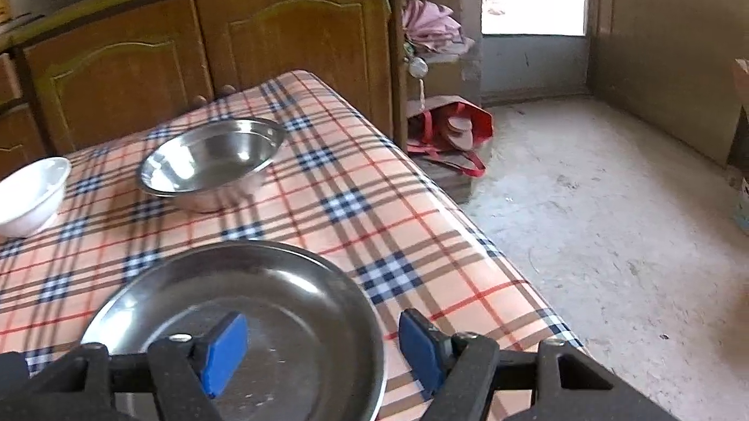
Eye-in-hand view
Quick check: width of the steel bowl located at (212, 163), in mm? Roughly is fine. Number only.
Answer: 153
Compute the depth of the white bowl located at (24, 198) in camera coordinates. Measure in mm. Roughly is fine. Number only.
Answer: 443
